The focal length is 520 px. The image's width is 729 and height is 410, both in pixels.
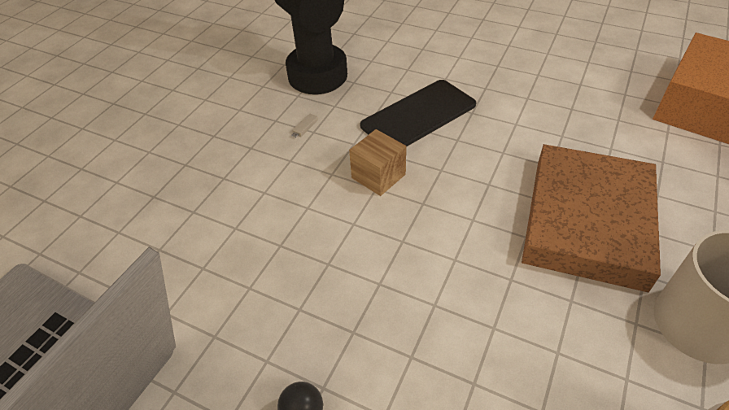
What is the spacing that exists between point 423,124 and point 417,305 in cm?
26.4

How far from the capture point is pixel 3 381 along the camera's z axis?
0.467m

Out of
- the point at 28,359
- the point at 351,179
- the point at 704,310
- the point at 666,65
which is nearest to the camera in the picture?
the point at 704,310

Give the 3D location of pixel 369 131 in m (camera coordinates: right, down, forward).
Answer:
(0.007, -0.095, 0.678)

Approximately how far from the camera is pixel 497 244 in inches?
22.06

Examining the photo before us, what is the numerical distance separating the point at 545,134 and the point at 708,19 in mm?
412

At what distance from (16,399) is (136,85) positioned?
60.5 cm

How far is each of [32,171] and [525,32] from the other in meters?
0.734

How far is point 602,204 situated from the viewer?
1.802 ft

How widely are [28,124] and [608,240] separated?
0.752 m

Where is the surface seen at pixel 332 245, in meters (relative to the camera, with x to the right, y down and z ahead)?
(-0.035, 0.044, 0.569)

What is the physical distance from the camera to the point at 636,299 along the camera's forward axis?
510 mm

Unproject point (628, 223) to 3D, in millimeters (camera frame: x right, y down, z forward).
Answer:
(267, 19, 531)

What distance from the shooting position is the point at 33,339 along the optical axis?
19.42 inches

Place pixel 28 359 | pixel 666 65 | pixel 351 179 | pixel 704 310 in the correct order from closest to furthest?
pixel 704 310
pixel 28 359
pixel 351 179
pixel 666 65

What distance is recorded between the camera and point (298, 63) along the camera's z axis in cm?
73.9

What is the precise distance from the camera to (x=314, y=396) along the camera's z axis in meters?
0.427

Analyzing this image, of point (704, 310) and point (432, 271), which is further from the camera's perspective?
point (432, 271)

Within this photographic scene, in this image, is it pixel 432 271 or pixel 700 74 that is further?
pixel 700 74

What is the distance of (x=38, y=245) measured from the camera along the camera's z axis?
23.05 inches

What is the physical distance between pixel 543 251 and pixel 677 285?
0.380 feet

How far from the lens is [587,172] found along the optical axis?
0.580 metres
